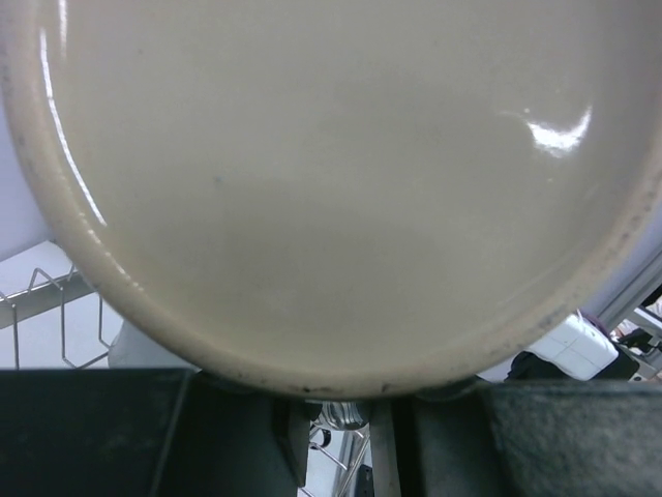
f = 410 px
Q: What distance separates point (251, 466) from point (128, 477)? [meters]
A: 0.009m
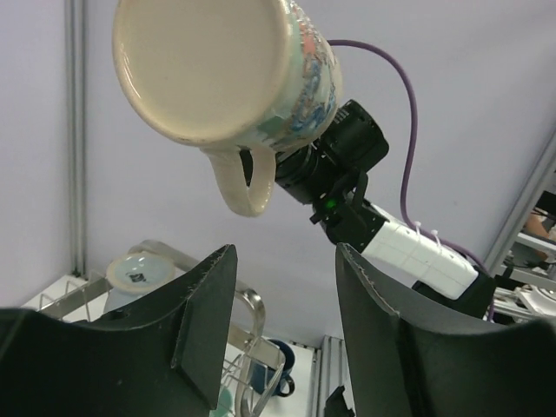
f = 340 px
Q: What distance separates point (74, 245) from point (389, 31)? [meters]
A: 0.945m
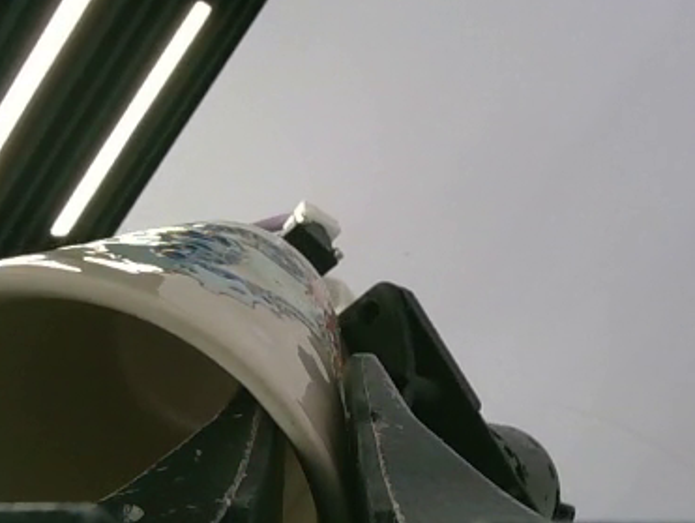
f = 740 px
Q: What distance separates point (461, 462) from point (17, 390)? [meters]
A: 0.105m
